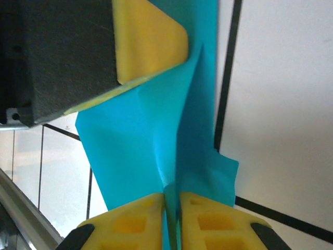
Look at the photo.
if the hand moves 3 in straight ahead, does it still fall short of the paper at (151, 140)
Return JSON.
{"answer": false}
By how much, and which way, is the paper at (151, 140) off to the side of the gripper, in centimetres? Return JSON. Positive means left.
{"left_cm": 1.1}
